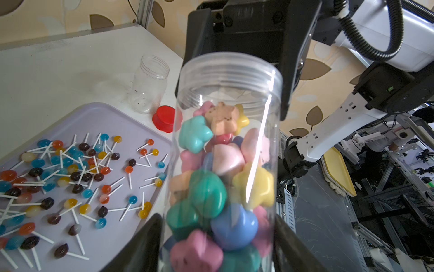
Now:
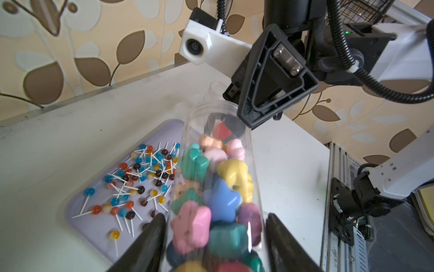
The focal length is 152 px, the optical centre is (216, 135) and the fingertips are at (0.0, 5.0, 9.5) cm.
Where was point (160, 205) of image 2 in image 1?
[84, 216]
